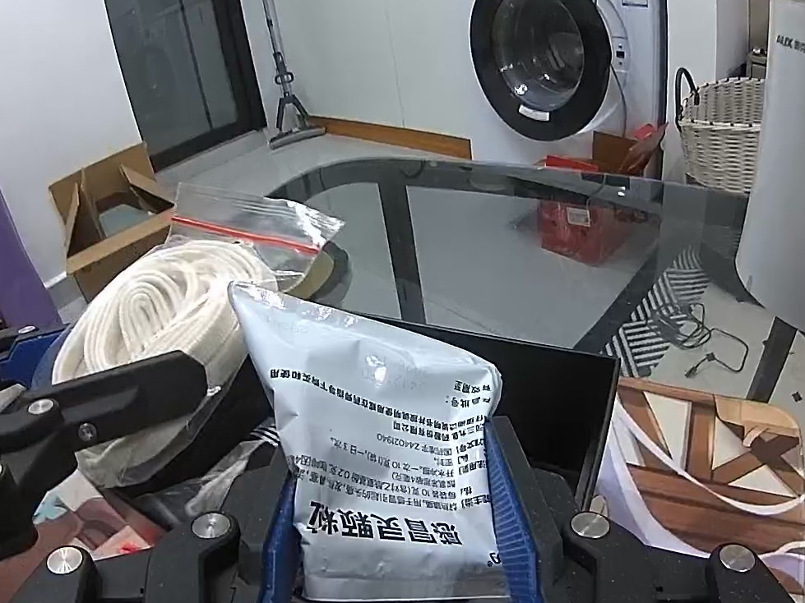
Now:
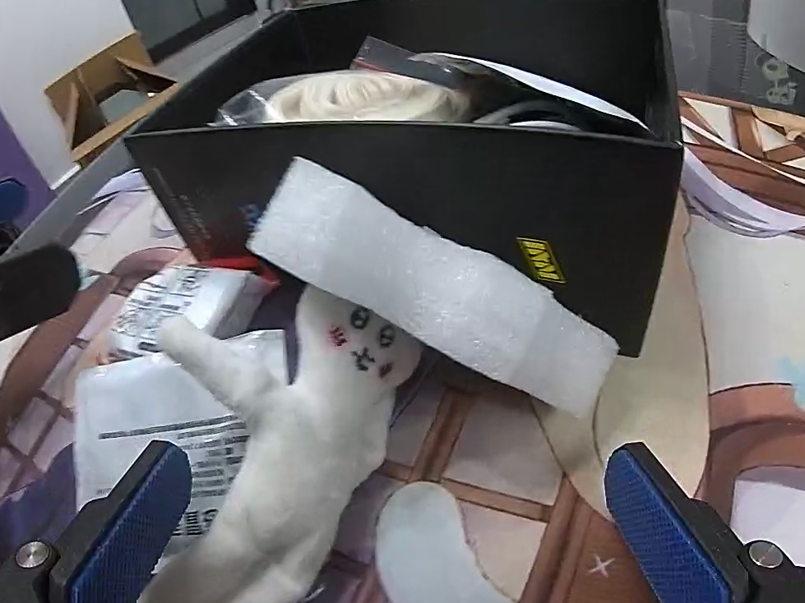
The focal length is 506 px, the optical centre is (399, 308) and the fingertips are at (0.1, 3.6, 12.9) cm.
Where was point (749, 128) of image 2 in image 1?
[705, 434]
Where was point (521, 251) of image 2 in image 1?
out of view
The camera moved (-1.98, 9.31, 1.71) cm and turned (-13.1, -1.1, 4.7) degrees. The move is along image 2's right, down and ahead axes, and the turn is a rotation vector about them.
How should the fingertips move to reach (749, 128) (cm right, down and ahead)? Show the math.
Match in image 1: (705, 434)
Lens distortion: too large to triangulate
Depth: about 20.1 cm
Right of the camera: about 17.9 cm
Down from the camera: about -9.2 cm
Offset = (right, down, depth) - fingertips = (17.9, -9.2, 20.1) - (0.1, 3.6, 12.9) = (17.8, -12.8, 7.2) cm
Between the fingers? no
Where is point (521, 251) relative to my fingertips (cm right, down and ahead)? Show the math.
Match in image 1: out of view, so can't triangulate
Depth: about 12.8 cm
Right of the camera = (x - centre x) * depth / focal length = (521 - 399) * 12.8 / 506 = 3.1 cm
Down from the camera = (y - centre y) * depth / focal length = (251 - 308) * 12.8 / 506 = -1.4 cm
Offset = (right, down, depth) - fingertips = (3.1, -1.4, 12.8) - (0.1, 3.6, 12.9) = (3.0, -5.0, -0.1) cm
Between the fingers? no
